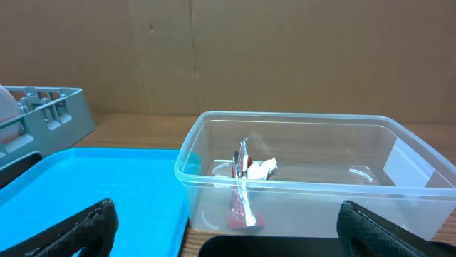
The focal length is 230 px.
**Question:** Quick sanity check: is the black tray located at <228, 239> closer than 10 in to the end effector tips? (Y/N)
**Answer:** Y

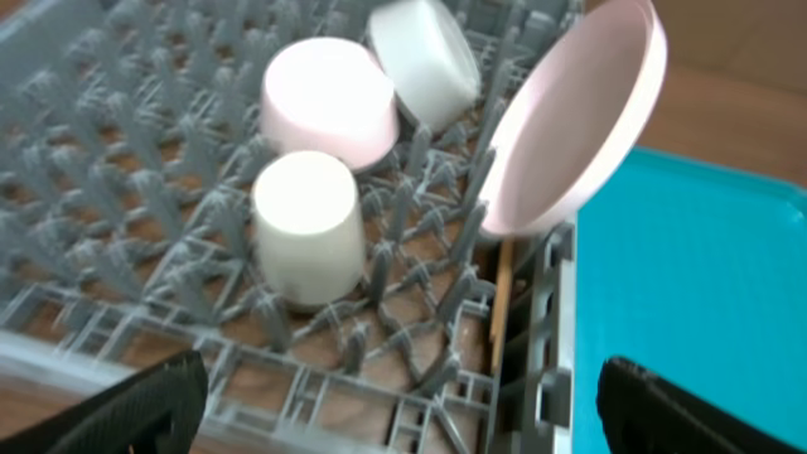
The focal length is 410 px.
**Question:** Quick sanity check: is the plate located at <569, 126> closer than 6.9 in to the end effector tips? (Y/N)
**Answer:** N

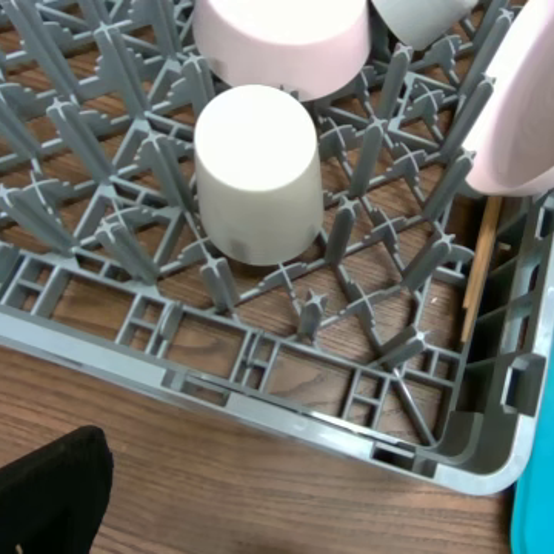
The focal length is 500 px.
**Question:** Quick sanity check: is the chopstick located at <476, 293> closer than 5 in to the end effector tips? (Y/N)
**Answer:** N

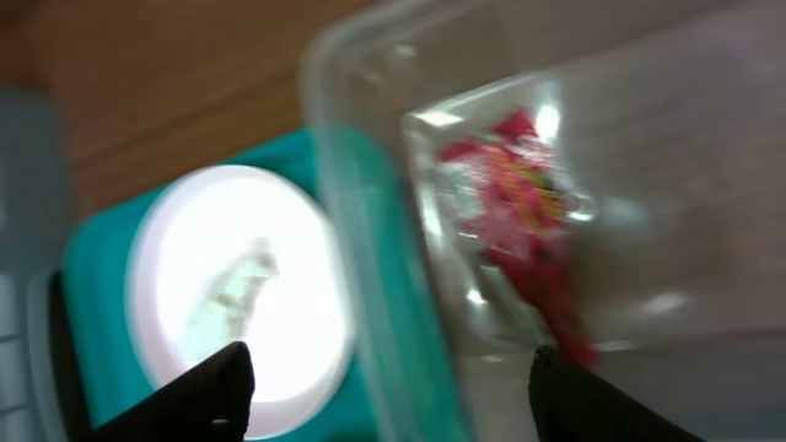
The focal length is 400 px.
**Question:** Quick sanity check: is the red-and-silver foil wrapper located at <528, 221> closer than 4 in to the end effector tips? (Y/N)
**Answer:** N

